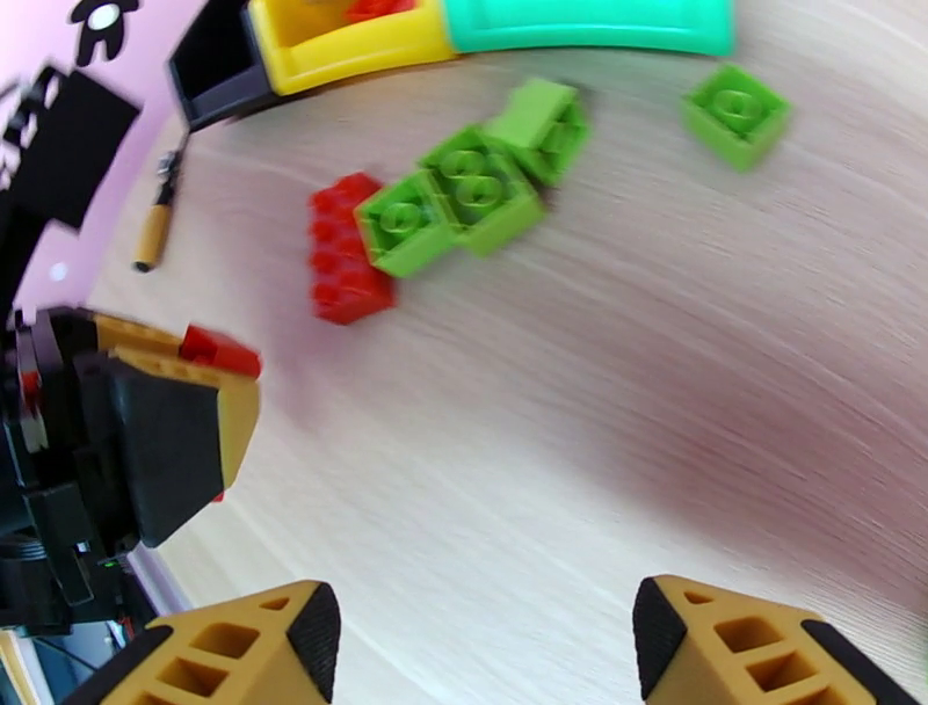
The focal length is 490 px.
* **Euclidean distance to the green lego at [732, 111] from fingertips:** 176 millimeters.
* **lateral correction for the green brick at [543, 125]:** Right.
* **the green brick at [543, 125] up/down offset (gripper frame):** Up 88 millimeters.
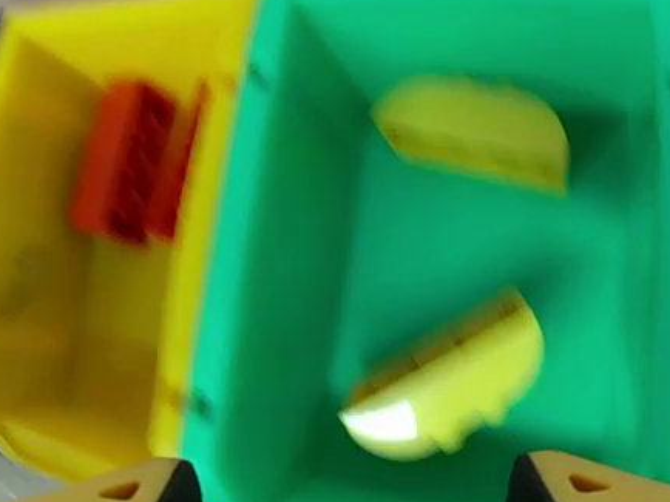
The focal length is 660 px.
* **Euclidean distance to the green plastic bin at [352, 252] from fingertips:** 143 millimeters.
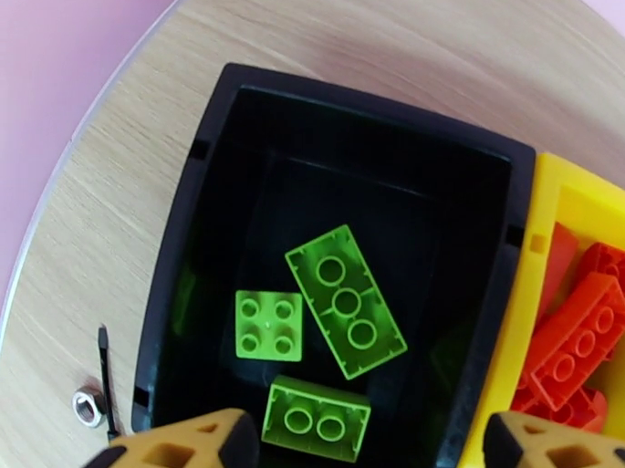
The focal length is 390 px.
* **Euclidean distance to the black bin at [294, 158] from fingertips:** 147 millimeters.
